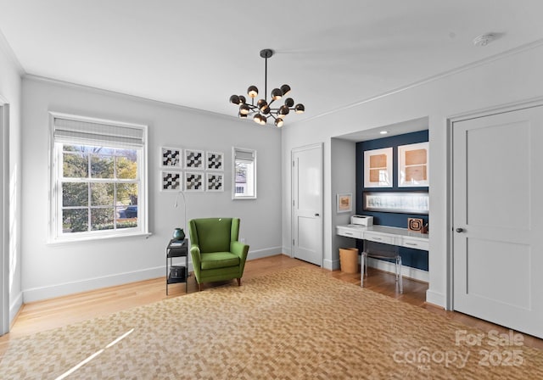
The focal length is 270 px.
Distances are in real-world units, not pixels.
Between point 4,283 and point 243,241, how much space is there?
3283 millimetres

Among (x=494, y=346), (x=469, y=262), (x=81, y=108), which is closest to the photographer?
(x=494, y=346)

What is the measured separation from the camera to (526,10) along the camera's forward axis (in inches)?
81.1

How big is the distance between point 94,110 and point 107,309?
260cm

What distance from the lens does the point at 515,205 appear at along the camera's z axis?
265 centimetres

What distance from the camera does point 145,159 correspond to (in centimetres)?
410

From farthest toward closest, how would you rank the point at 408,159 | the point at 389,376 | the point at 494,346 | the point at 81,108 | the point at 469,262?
the point at 408,159 → the point at 81,108 → the point at 469,262 → the point at 494,346 → the point at 389,376

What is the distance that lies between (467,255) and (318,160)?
2.63 meters

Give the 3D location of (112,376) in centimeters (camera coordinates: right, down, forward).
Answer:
(-117, 137, 198)

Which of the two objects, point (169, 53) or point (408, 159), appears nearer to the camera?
point (169, 53)

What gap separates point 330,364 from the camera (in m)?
2.11

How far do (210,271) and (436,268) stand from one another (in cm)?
284

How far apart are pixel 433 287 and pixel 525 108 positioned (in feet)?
6.95

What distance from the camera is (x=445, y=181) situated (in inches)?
123

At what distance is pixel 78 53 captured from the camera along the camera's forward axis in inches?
109

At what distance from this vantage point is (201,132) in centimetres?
468

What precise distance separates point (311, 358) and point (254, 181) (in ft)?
11.8

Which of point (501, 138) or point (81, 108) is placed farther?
point (81, 108)

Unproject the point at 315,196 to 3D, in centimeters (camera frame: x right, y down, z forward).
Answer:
(81, 12, 497)

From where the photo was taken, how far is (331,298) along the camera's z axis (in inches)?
134

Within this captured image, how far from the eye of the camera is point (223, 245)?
4203 millimetres

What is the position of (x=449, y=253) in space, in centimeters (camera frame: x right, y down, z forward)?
(206, 73, 311)

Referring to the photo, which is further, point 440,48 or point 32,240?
point 32,240
